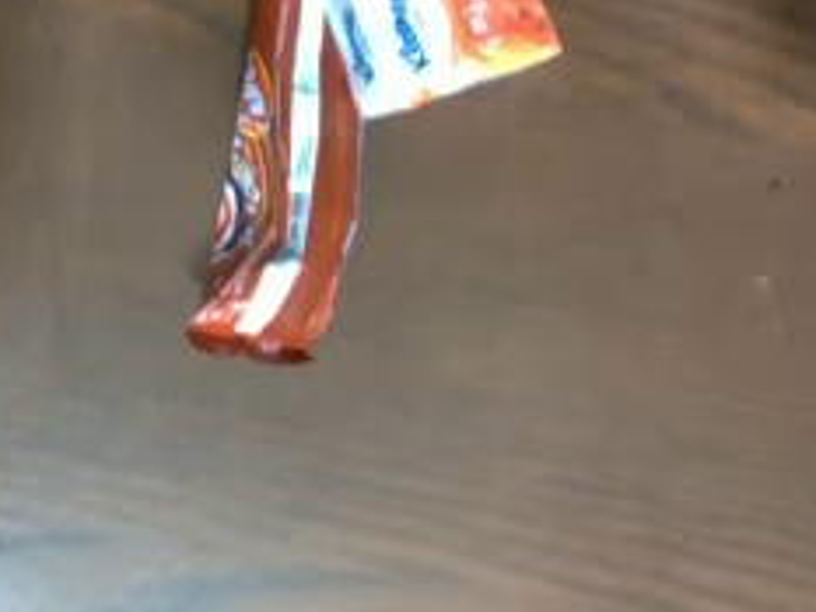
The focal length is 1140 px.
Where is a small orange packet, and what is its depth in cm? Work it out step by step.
Location: (292, 166)
Edge pixels: (241, 105), (358, 125)
Apparent size = sqrt((358 - 241)**2 + (125 - 105)**2) = 119 px
Physical size ~ 4.2 cm
Distance from the camera = focal length * physical size / apparent size = 1140 * 4.2 / 119 = 40.2 cm
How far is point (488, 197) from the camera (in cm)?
41.4
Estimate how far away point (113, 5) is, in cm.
40.5
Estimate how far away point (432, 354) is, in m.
0.413
